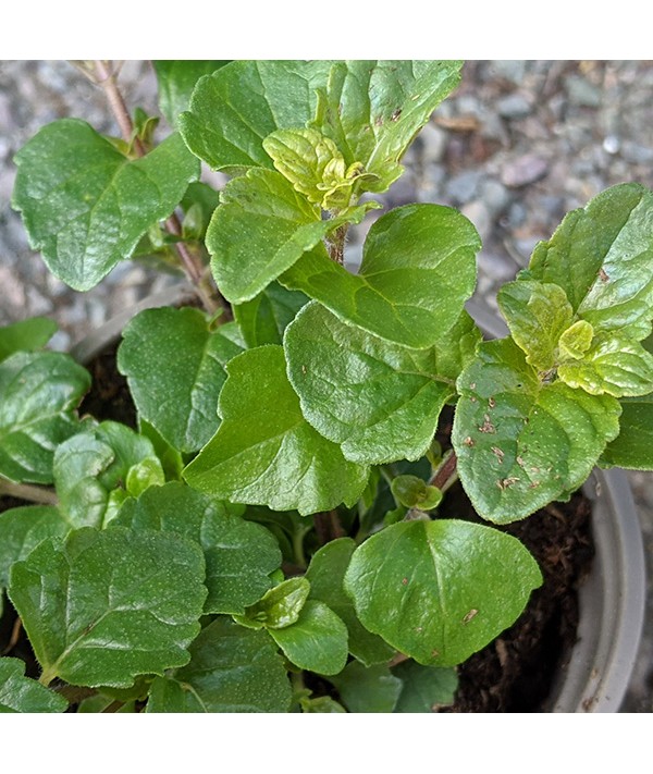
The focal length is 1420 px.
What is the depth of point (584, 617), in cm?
30.8
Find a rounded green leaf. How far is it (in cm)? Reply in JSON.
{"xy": [441, 586], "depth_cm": 25.5}
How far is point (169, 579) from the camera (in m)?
0.258
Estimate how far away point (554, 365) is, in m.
0.239
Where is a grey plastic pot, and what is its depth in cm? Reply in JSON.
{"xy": [602, 586], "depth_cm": 30.6}
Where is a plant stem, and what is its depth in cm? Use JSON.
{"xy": [173, 220], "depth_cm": 29.1}
